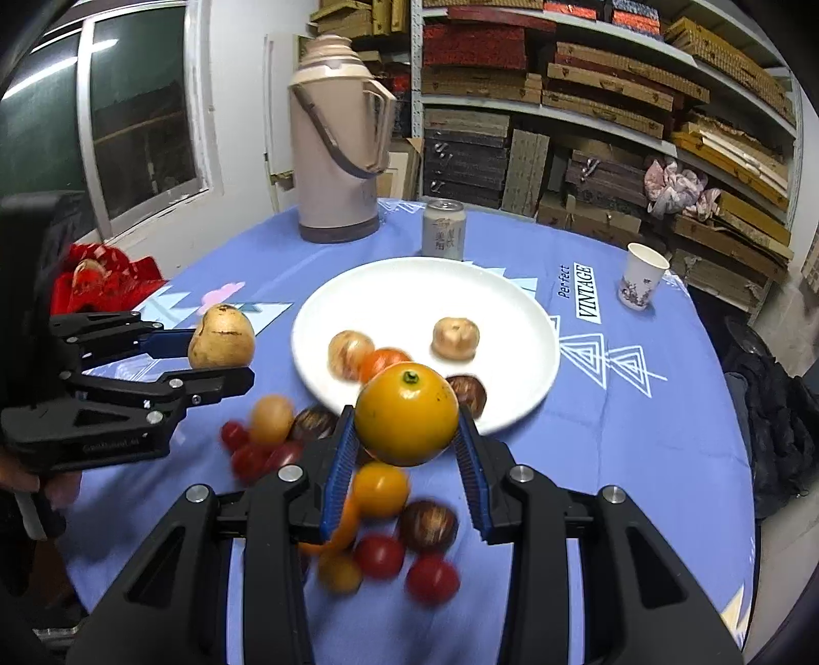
Q: Does reaching the yellow-orange tomato located at [408, 407] with the camera take a longer move than reaching the paper cup?
A: no
Q: Does the paper cup sit sideways between the yellow-orange tomato located at [408, 407] and the image's left edge?
A: no
Q: As the camera sees it, on which side, right or left, is the paper cup free to be touched without a sideways swipe also catching the dark brown fruit located at [428, 525]?
A: right
Q: Taking the top-left corner as the origin, which would have the minimum y pixel coordinate, the yellow-orange tomato located at [408, 407] or the paper cup?
A: the paper cup
Q: If pixel size alone were used to judge real size, would that method underestimate or overestimate the dark brown fruit located at [428, 525] relative to the paper cup?
A: overestimate
